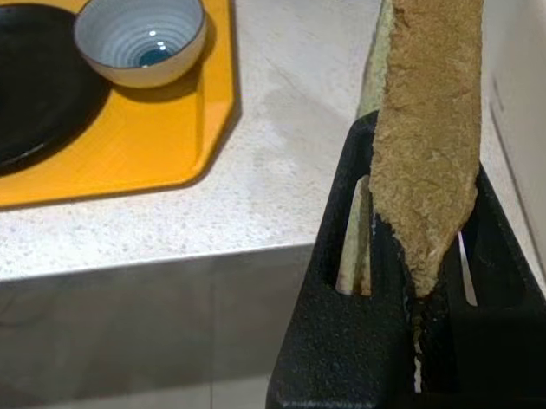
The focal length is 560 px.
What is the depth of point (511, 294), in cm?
8.5
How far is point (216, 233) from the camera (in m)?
0.462
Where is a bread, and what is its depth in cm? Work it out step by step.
Pixel: (427, 129)
Edges: (386, 65), (479, 74)
Apparent size = √((479 - 386)² + (74 - 65)²) = 93 px
True size ≈ 1.6 cm
Distance = focal length · true size / apparent size = 560 · 1.6 / 93 = 9.6 cm
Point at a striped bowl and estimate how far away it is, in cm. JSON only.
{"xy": [142, 22], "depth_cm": 54.4}
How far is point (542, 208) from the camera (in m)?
0.415
